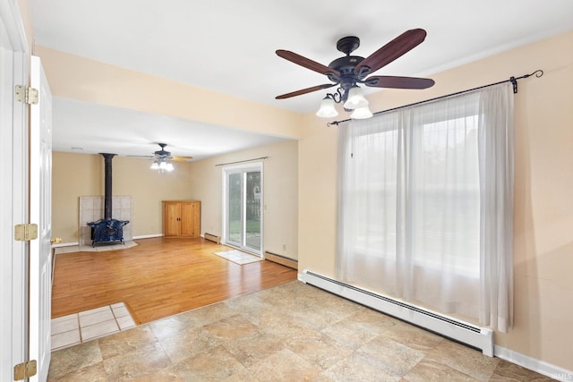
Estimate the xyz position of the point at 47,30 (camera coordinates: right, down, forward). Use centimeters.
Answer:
(-181, -121, 202)

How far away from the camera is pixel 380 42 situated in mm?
2117

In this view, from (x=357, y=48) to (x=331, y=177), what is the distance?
1851 mm

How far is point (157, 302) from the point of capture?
3.39 meters

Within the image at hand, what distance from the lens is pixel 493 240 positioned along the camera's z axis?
2268mm

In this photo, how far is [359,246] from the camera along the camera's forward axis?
3350 mm

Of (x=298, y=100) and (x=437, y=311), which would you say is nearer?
(x=437, y=311)

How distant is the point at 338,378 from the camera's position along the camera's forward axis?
205 cm

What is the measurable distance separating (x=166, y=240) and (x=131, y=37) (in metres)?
6.52

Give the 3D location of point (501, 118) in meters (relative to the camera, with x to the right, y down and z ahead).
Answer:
(1.81, -0.61, 2.25)

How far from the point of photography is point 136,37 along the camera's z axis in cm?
209

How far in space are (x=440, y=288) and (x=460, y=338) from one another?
0.44 m

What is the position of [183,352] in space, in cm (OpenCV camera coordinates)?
(-91, 143, 236)

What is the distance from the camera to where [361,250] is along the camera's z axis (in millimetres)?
3328

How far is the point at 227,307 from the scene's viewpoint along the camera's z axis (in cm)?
326

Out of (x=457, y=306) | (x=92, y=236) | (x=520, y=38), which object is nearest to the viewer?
(x=520, y=38)

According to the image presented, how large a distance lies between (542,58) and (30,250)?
12.5 feet

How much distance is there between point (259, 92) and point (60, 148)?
18.6ft

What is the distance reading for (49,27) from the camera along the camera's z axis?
1.97 metres

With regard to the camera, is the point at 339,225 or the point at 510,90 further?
the point at 339,225

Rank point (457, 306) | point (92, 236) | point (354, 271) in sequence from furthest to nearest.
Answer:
point (92, 236), point (354, 271), point (457, 306)

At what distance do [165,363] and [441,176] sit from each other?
2992mm
